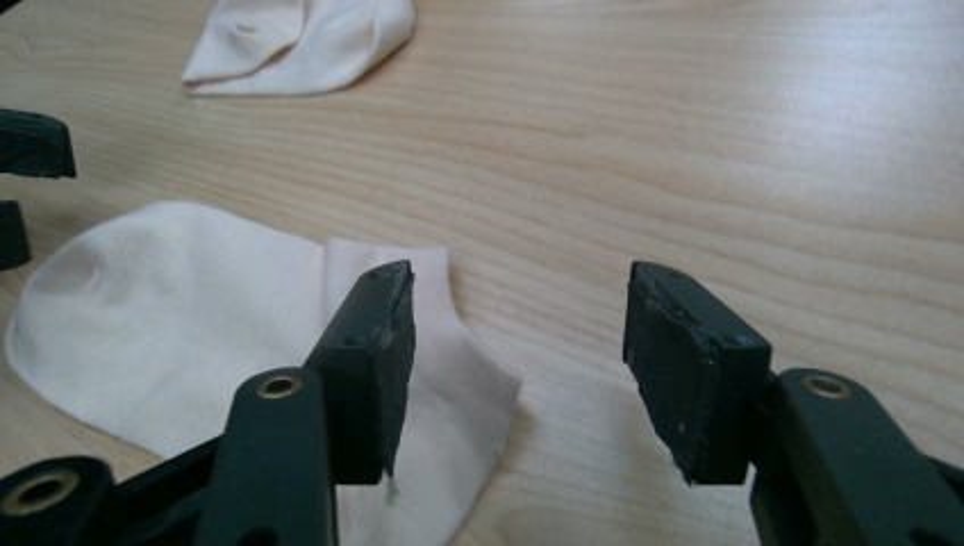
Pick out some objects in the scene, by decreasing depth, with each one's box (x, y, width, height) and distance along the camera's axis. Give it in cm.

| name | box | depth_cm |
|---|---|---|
| white sock | [182, 0, 232, 96] | 24.8 |
| white sock | [7, 202, 514, 344] | 16.6 |

